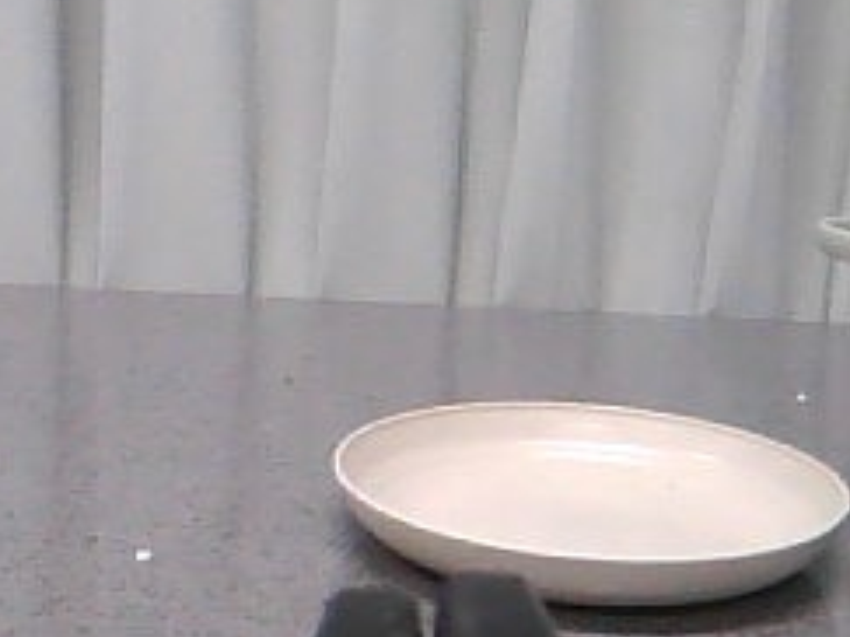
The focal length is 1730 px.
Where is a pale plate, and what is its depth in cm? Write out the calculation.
Position in the image: (596, 502)
Endpoints: (351, 504), (848, 504)
Size in pixels = 848 − 351 = 497 px
Actual size ≈ 18.6 cm
Distance from the camera = focal length × actual size / size in pixels = 1730 × 18.6 / 497 = 64.7 cm
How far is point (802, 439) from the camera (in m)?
0.821
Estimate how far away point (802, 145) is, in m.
1.098
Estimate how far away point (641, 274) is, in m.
1.110
